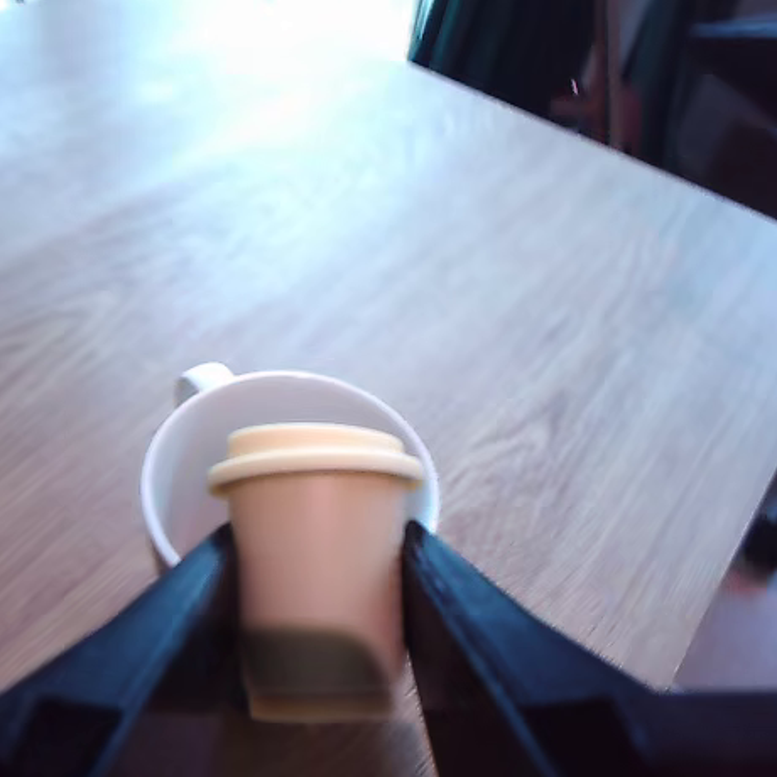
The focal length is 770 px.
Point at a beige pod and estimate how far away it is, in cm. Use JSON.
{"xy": [316, 490], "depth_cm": 11.2}
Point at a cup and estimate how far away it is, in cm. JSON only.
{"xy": [218, 401], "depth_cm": 23.1}
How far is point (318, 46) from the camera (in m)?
0.593
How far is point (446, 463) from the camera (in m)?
0.317
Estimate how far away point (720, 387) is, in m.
0.361
